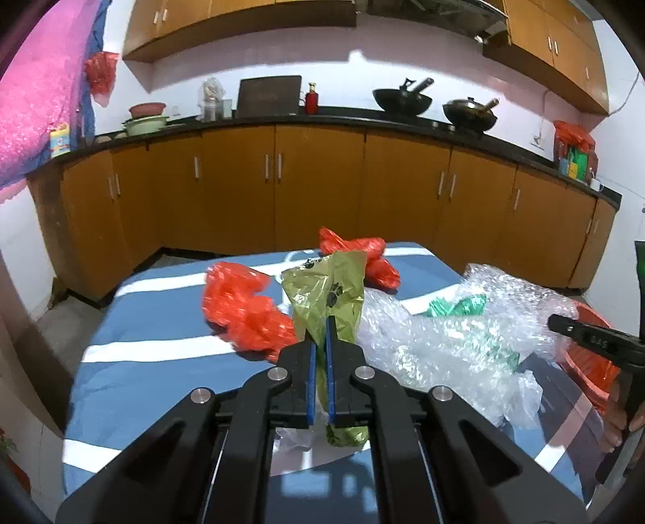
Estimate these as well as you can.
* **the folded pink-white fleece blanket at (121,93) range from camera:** Folded pink-white fleece blanket not found
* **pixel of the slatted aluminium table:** Not found
